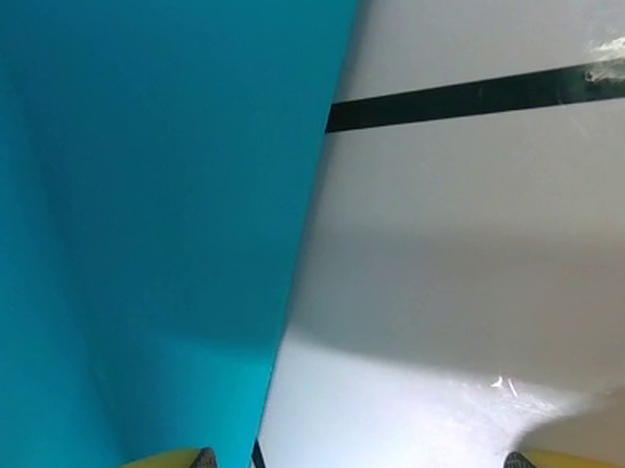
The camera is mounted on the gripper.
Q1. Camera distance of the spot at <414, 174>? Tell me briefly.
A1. About 84 mm from the camera.

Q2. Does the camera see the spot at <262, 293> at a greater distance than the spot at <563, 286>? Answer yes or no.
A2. Yes.

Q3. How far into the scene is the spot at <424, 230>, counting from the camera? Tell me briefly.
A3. It's about 86 mm away.

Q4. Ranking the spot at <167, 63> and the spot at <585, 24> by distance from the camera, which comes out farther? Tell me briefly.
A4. The spot at <167, 63> is farther.

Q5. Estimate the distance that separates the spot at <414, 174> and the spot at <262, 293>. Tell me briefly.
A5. 38 mm

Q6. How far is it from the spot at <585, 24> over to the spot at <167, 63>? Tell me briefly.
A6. Looks like 64 mm.

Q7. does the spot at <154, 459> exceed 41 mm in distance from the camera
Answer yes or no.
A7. Yes.

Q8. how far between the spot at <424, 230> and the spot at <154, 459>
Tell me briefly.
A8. The distance is about 48 mm.

